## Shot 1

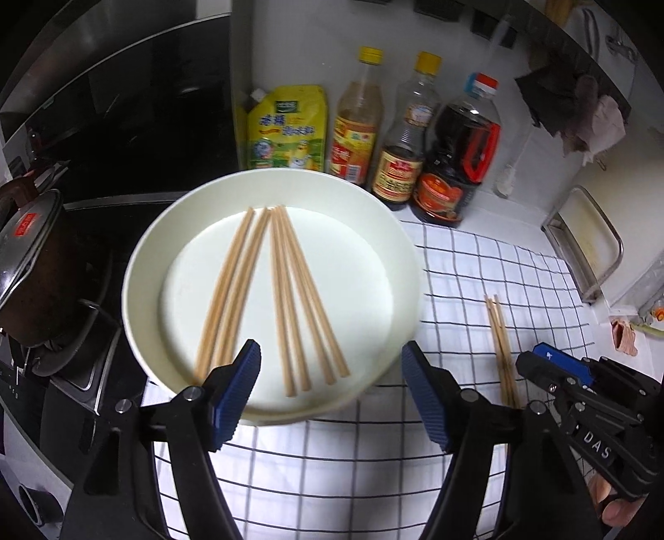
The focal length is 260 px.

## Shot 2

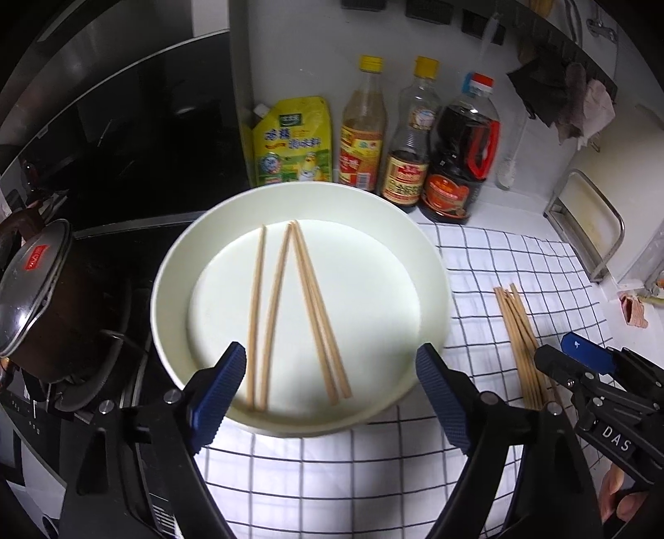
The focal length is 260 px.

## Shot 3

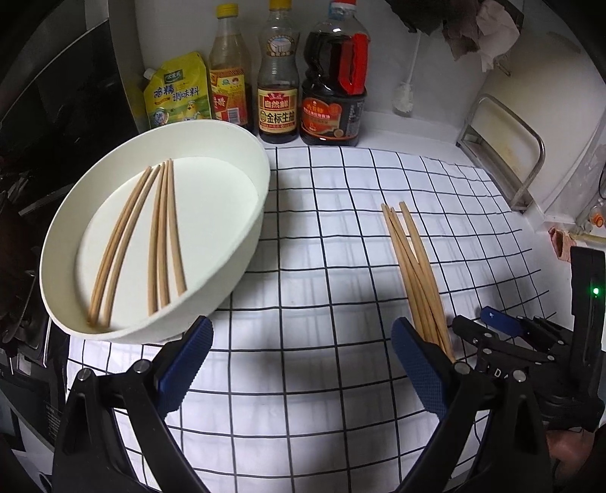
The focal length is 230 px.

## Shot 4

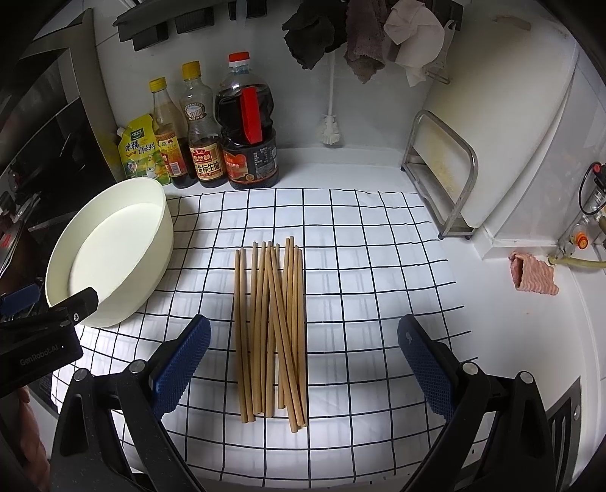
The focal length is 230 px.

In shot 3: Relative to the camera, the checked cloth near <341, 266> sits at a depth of 236mm.
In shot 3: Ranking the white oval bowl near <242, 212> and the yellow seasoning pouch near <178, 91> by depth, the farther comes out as the yellow seasoning pouch.
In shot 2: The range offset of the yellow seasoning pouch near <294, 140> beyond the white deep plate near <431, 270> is 110mm.
